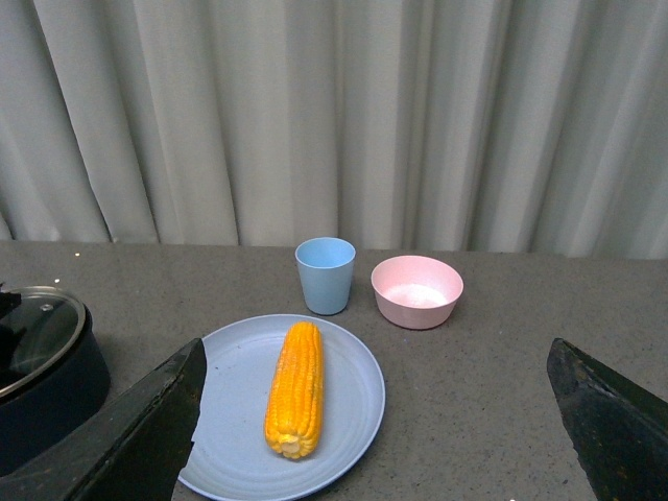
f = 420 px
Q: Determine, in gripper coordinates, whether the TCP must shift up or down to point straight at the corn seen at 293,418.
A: Go down.
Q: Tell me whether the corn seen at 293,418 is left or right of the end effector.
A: Pretty sure it's left.
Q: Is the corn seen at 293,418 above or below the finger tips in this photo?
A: In the photo, the corn seen at 293,418 is below the finger tips.
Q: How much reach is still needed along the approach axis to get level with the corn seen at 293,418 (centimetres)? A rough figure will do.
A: 16 cm more.
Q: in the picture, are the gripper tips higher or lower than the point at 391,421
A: In the picture, the gripper tips appear higher than the point at 391,421.
